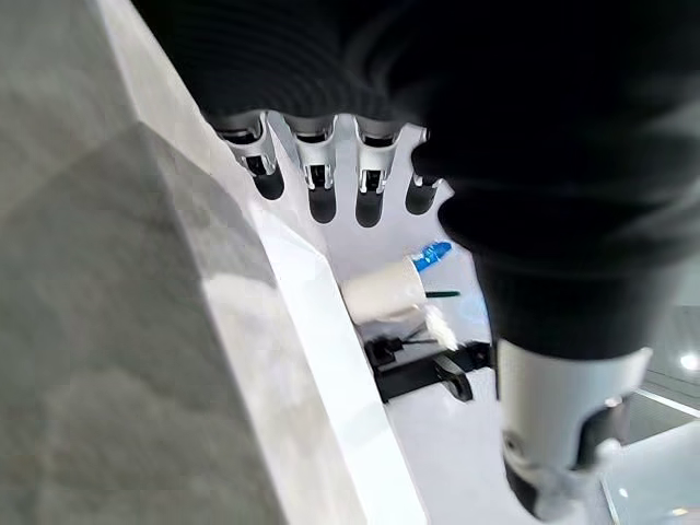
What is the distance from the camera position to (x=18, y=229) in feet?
0.356

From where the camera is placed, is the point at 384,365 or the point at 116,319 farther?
the point at 384,365

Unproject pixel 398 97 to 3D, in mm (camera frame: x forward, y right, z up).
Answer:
(54, 7, 29)

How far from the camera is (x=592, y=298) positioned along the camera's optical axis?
0.178 ft

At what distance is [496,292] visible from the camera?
0.079m

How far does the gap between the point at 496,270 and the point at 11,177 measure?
15.0 centimetres

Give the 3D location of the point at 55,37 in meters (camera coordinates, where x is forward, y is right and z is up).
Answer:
(0.087, -0.078, 0.064)

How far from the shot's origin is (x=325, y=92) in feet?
0.199

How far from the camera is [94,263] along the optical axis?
87 mm

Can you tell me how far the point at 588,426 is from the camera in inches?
2.78

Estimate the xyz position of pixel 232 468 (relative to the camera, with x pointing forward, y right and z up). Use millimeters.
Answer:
(82, -30, -44)

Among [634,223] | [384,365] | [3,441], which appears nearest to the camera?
[634,223]

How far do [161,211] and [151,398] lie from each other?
46 millimetres

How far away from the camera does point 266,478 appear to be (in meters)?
0.095

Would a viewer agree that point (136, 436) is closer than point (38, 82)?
Yes

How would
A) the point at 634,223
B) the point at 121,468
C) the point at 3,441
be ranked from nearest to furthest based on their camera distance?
the point at 634,223 → the point at 121,468 → the point at 3,441

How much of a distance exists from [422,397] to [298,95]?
61.5cm

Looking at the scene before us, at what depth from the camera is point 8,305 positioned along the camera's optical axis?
0.105 meters

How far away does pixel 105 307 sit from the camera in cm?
8.2

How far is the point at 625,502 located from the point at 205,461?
0.798 meters

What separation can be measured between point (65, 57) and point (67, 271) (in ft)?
0.181

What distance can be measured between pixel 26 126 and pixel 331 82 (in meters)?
0.103

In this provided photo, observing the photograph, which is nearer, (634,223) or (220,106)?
(634,223)
